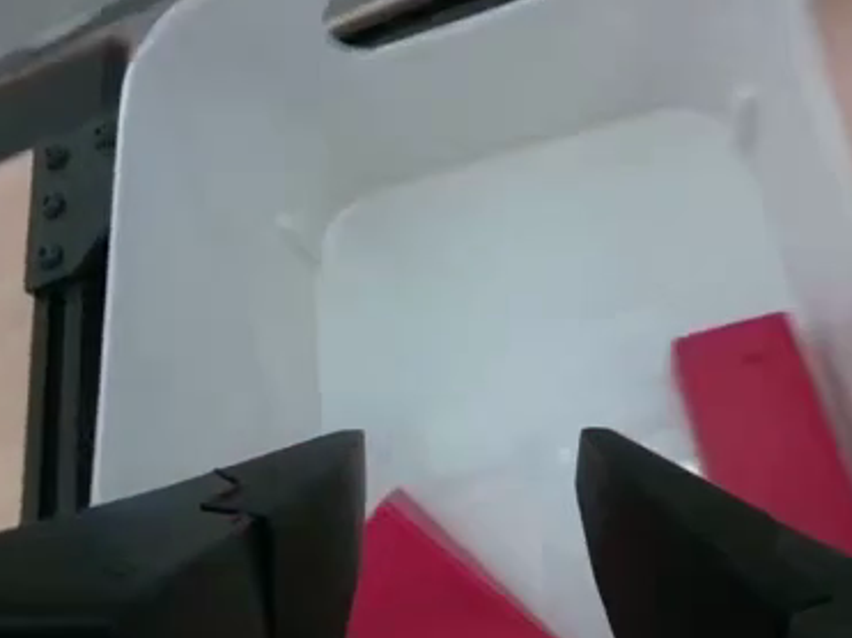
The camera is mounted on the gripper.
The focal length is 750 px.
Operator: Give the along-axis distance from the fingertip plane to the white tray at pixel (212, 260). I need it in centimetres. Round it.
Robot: Still 8 centimetres.
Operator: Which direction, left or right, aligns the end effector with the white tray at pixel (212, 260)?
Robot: Going by the photo, left.
